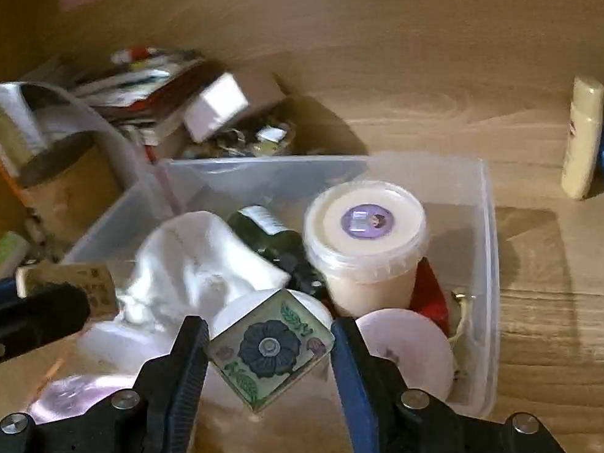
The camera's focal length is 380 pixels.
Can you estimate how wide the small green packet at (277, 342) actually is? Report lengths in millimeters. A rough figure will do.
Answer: 33
